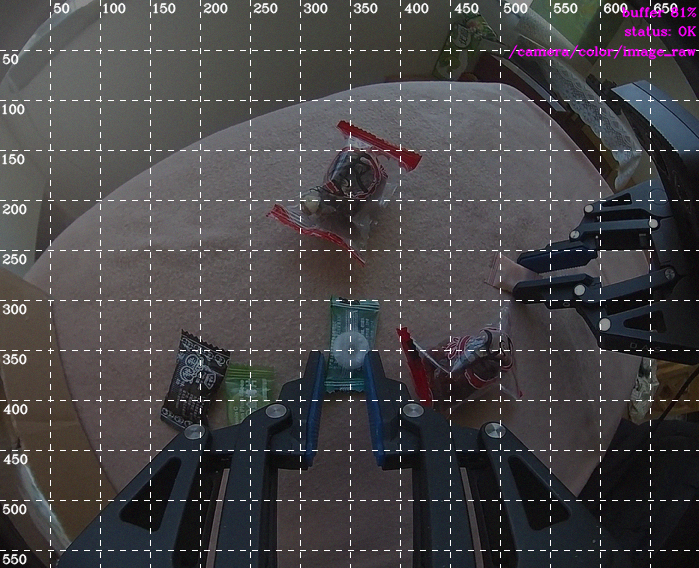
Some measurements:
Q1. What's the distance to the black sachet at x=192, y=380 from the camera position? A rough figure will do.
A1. Roughly 10 cm.

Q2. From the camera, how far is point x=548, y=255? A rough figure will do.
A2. Roughly 14 cm.

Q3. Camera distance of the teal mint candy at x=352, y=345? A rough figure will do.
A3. Roughly 13 cm.

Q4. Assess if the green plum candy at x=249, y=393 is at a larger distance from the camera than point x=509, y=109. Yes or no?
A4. No.

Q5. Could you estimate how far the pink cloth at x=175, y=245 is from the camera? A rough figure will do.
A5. Roughly 13 cm.

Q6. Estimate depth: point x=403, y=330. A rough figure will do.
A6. Roughly 11 cm.

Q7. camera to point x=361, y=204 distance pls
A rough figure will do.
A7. Roughly 13 cm.

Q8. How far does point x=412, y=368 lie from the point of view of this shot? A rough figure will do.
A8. Roughly 11 cm.

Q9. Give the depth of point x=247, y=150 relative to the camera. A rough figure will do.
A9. Roughly 16 cm.

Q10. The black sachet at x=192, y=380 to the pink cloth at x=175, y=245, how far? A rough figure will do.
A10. Roughly 8 cm.

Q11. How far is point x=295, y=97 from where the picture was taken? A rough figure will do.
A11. Roughly 55 cm.

